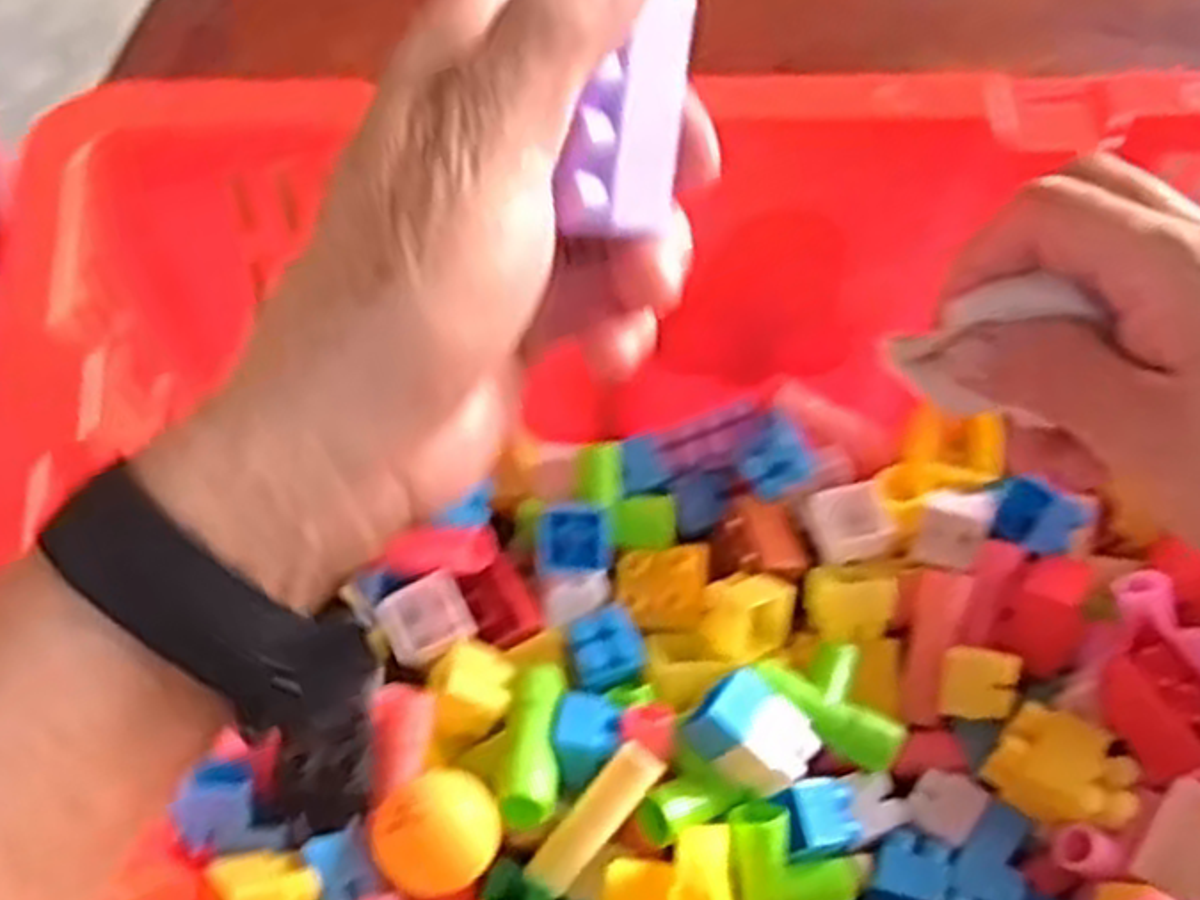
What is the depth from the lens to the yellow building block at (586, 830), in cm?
45.2
